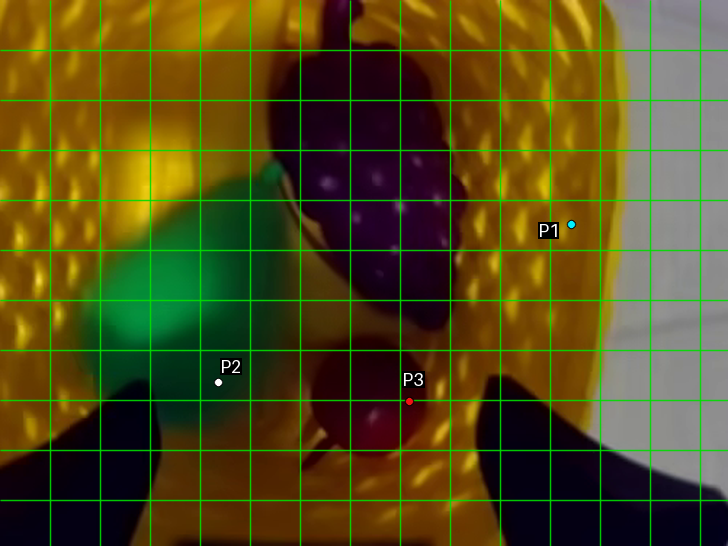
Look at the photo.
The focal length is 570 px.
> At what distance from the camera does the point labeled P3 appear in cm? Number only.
20.3
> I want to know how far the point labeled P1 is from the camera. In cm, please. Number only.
17.7
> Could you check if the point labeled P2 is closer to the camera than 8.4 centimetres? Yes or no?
No.
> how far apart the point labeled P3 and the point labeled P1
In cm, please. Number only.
8.5
